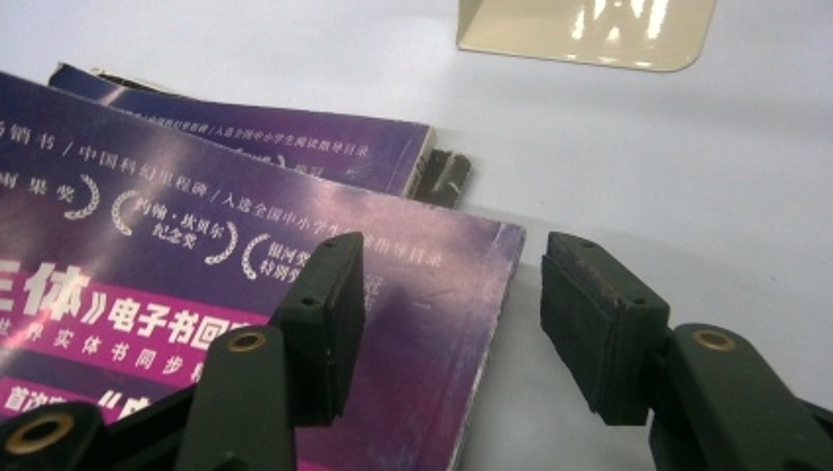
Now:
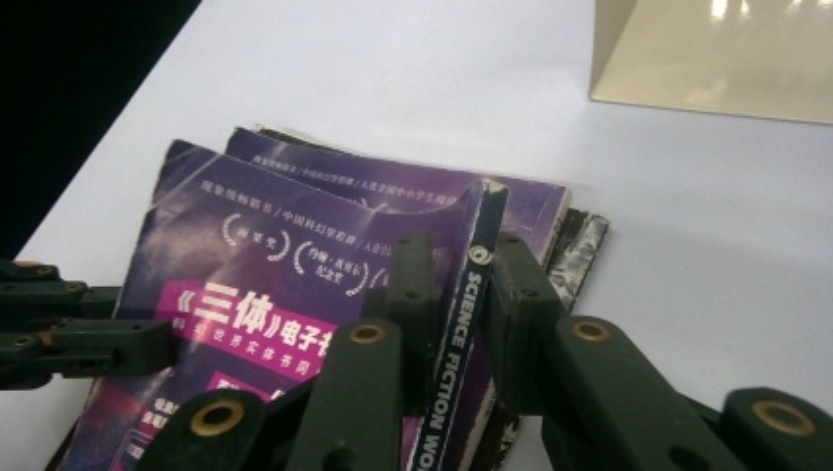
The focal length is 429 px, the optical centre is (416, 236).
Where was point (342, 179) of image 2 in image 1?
[195, 126]
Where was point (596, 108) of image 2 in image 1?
[464, 57]
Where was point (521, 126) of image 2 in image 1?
[392, 74]
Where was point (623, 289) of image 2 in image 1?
hidden
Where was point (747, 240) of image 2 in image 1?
[595, 175]
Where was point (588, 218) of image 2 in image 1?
[451, 157]
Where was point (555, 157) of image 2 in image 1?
[423, 104]
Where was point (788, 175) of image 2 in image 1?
[628, 116]
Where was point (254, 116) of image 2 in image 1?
[95, 63]
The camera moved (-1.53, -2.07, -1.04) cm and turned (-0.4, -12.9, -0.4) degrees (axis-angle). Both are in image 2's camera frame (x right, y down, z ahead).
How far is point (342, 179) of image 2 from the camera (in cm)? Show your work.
In image 1: (195, 126)
Lens distortion: small
Corrected for the turn = (195, 126) rotated by (0.4, 12.9, 0.4) degrees = (307, 131)
Parallax in y = 131 - 179 = -48 px
Pixels from centre = 131 - 236 = -105 px
Depth = (focal length * move down - pixels from centre * move ahead) / parallax = (429 * (-2.07) - (-105) * (-1.04)) / (-48) = (-888.03 - 109.2) / (-48) = -997.23 / (-48) = 20.8 cm
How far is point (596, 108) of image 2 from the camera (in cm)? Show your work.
In image 1: (464, 57)
Lens distortion: small
Corrected for the turn = (464, 57) rotated by (0.4, 12.9, 0.4) degrees = (568, 45)
Parallax in y = 45 - 108 = -63 px
Pixels from centre = 45 - 236 = -191 px
Depth = (focal length * move down - pixels from centre * move ahead) / parallax = (429 * (-2.07) - (-191) * (-1.04)) / (-63) = (-888.03 - 198.64) / (-63) = -1086.67 / (-63) = 17.2 cm
